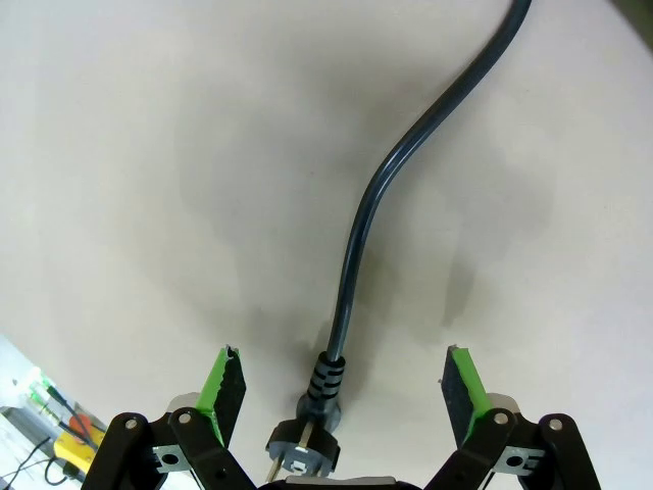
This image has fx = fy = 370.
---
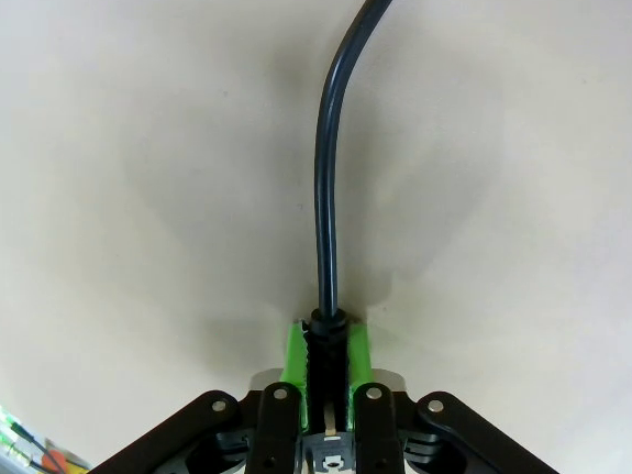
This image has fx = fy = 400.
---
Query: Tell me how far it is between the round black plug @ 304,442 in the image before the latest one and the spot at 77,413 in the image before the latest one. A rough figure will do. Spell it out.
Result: Nineteen inches.
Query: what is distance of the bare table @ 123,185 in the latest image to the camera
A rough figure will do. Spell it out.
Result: Five inches.
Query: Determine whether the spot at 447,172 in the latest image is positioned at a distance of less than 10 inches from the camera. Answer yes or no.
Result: Yes.
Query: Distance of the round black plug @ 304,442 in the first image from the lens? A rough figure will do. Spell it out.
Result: Six inches.
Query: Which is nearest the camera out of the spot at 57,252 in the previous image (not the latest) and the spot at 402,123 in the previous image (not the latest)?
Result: The spot at 402,123 in the previous image (not the latest).
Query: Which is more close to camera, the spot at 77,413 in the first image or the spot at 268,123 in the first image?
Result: The spot at 268,123 in the first image.
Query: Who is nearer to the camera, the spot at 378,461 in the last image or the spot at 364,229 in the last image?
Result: The spot at 378,461 in the last image.
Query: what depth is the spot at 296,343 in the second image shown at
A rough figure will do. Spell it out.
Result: Five inches.
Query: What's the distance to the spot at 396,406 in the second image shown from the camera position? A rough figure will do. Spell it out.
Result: Four inches.
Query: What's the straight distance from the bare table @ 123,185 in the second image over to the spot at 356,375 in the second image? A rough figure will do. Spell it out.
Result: Four inches.
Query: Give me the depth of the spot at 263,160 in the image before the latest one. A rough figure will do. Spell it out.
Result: Six inches.
